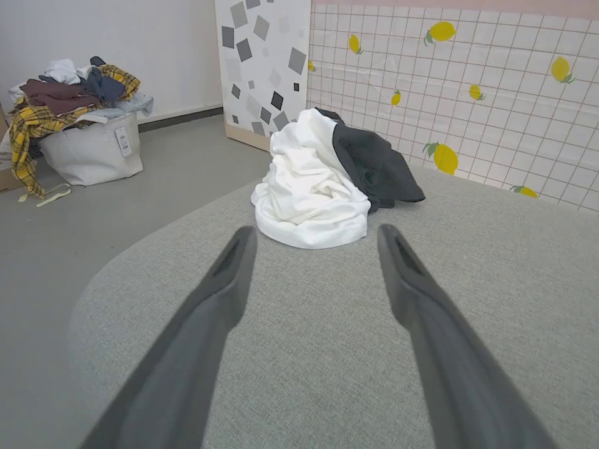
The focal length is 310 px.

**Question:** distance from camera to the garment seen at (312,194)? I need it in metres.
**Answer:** 0.343 m

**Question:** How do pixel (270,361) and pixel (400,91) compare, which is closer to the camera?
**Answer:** Pixel (270,361)

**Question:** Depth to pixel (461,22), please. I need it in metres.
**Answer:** 0.759 m

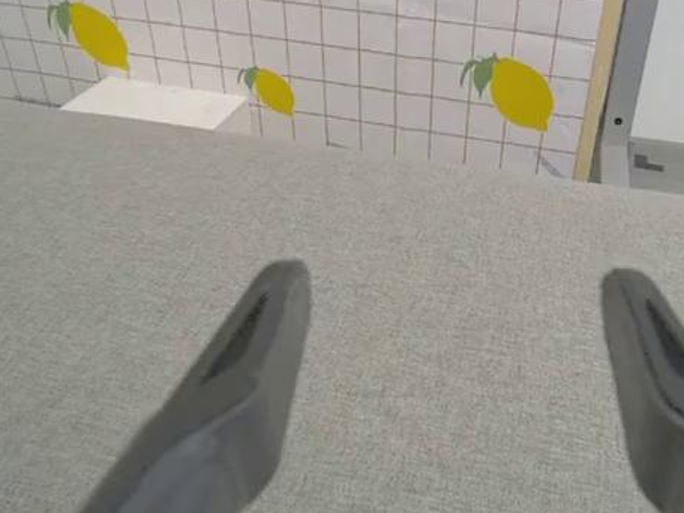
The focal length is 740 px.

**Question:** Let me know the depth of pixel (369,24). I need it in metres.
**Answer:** 0.863 m

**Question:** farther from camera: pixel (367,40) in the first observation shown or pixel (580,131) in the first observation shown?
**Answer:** Pixel (367,40) in the first observation shown

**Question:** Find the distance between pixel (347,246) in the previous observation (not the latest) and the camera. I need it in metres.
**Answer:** 0.335 m

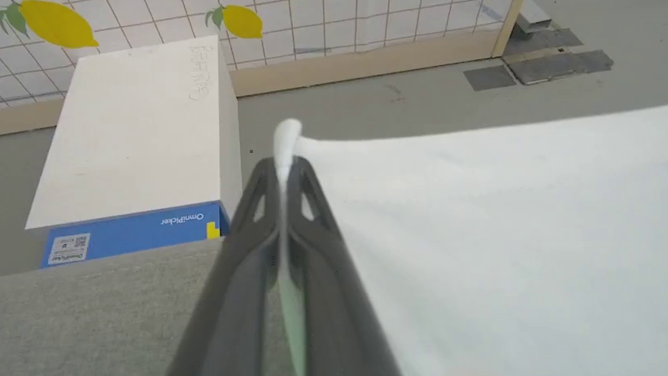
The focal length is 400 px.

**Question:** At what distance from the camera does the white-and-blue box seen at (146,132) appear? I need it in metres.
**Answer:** 0.450 m

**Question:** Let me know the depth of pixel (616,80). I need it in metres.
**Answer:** 0.671 m

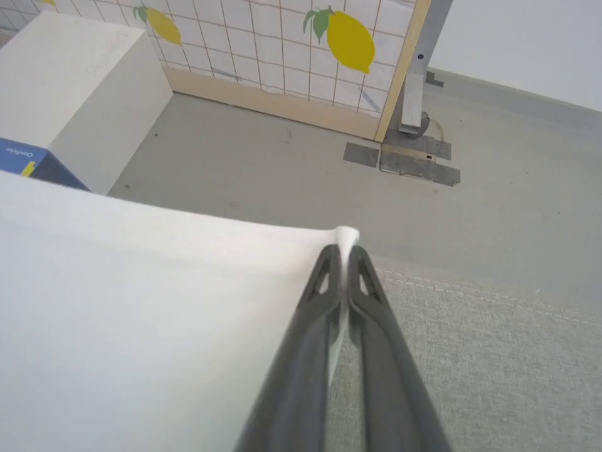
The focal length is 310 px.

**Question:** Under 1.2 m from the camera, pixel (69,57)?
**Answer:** Yes

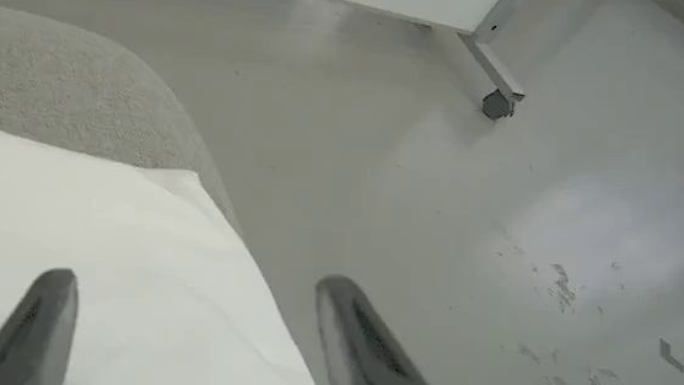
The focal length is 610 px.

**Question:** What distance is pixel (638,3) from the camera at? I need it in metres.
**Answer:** 2.568 m

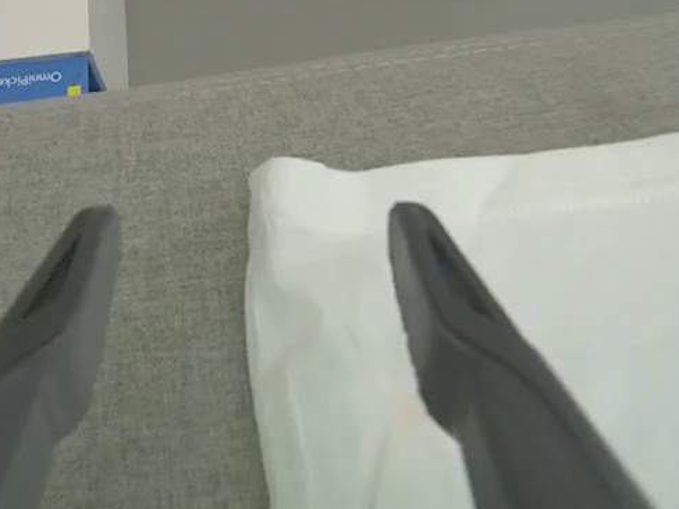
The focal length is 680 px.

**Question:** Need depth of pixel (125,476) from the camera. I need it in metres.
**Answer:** 0.146 m

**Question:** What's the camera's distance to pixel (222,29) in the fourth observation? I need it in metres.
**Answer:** 0.502 m

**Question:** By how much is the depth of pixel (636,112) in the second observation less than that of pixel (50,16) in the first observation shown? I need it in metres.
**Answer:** 0.173 m

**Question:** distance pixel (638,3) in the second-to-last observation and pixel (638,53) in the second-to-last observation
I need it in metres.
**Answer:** 0.573 m

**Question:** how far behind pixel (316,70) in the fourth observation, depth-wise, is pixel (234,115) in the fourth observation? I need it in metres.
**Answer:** 0.132 m

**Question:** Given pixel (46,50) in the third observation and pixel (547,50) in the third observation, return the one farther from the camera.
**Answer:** Pixel (547,50) in the third observation

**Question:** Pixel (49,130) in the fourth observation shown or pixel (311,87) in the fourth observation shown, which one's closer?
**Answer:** Pixel (49,130) in the fourth observation shown

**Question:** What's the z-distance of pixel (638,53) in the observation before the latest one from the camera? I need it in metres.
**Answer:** 2.098 m

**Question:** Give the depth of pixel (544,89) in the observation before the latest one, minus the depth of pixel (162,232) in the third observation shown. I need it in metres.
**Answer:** 1.138 m

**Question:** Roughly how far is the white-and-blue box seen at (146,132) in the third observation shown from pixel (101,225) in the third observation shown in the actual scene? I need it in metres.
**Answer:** 0.122 m

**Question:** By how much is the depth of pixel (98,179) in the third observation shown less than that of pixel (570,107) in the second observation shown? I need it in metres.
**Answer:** 0.418 m

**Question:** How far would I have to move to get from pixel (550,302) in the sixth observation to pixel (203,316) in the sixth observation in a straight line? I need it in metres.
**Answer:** 0.079 m

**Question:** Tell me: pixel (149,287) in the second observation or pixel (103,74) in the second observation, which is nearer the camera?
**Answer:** Pixel (149,287) in the second observation

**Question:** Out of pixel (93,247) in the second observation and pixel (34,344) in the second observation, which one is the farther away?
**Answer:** Pixel (93,247) in the second observation

